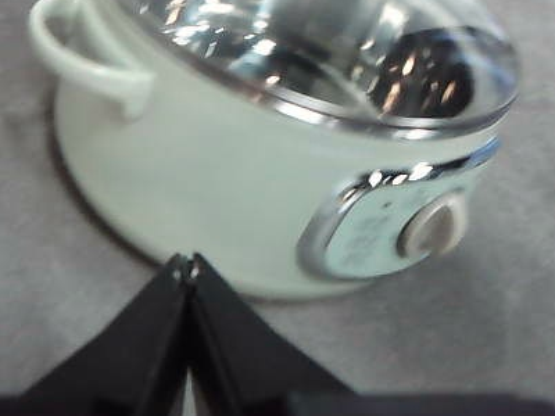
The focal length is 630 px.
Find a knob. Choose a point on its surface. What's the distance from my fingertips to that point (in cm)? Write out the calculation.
Where the fingertips would meet: at (186, 275), depth ≈ 13.3 cm
Knob: at (436, 229), depth ≈ 30.2 cm
Ahead = object depth - fingertip depth = 30.2 - 13.3 = 16.9 cm
Right of the fingertips ≈ 11.9 cm
Down from the fingertips ≈ 1.2 cm
Total distance = √(ahead² + right² + down²) = √(16.9² + 11.9² + 1.2²) = 20.7 cm
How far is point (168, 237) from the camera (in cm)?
31.5
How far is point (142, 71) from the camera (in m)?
0.280
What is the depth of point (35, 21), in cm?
28.4
